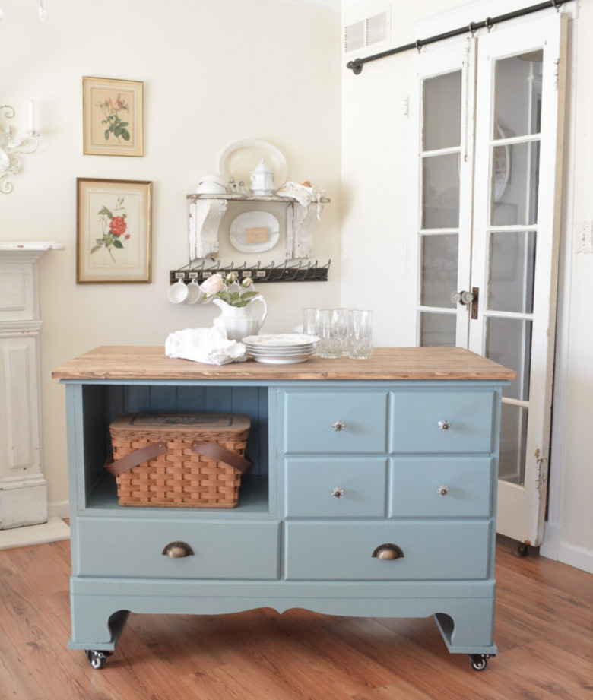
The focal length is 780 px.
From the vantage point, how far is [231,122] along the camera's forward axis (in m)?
4.04

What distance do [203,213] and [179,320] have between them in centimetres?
56

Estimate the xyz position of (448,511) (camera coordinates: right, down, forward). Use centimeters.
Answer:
(46, 49, 238)

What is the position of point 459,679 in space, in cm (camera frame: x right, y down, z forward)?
(49, 99, 236)

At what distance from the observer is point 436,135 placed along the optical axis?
368 centimetres

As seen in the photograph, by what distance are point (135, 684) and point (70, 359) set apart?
1837 millimetres

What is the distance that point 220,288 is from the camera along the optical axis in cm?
257

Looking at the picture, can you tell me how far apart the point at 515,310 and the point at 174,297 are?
1664mm

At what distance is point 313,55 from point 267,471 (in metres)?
2.48

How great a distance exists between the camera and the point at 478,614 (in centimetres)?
241

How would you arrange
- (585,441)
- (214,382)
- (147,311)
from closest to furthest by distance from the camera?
(214,382) → (585,441) → (147,311)

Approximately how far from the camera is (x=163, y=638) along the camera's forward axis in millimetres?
2596

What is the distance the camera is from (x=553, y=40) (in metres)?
3.03

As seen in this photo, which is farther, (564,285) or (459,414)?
(564,285)

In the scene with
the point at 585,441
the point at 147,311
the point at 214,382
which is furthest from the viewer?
the point at 147,311

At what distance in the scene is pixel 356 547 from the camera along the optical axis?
2.39 meters

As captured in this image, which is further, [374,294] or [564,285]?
[374,294]

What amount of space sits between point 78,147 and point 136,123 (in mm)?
310

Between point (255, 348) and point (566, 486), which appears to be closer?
point (255, 348)

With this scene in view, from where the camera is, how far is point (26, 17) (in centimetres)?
349

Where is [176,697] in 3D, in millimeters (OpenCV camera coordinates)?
(-344, 999, 2252)

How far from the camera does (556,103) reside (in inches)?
120

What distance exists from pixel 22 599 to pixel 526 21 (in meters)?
2.98
